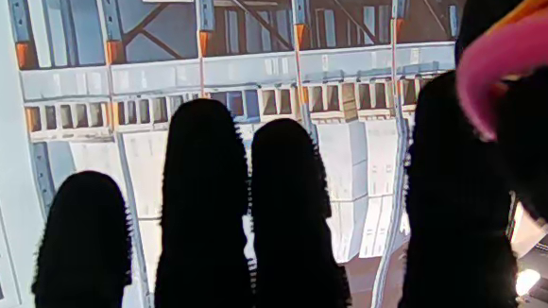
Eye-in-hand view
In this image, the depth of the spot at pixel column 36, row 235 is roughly 417mm.
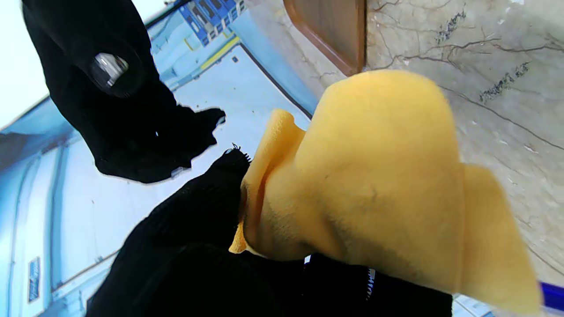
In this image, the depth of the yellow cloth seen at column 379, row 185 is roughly 73mm.
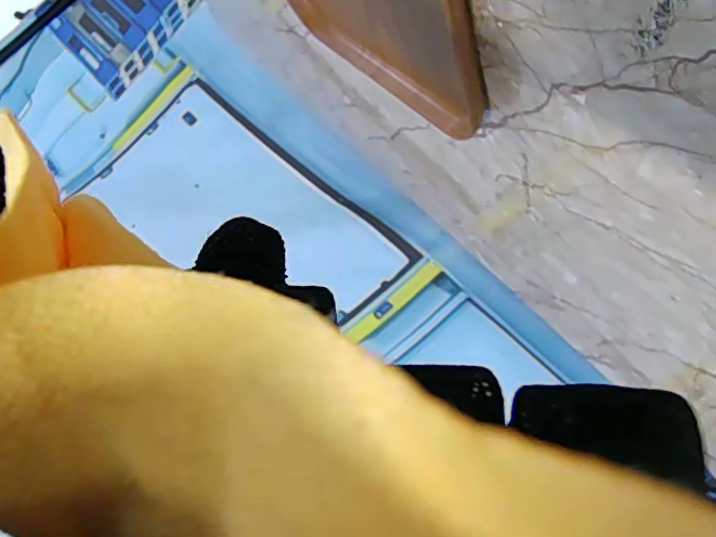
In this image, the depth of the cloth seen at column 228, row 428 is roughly 68mm.
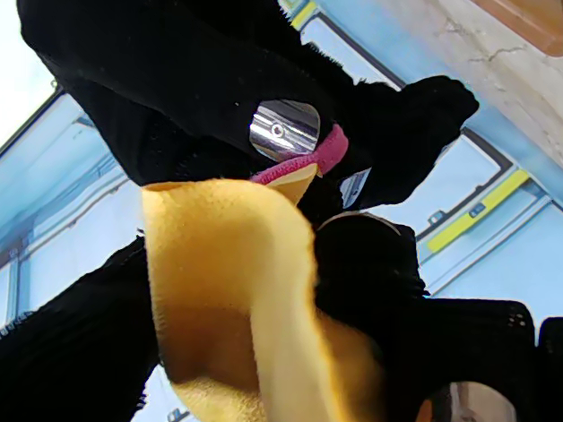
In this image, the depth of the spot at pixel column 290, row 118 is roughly 114mm.
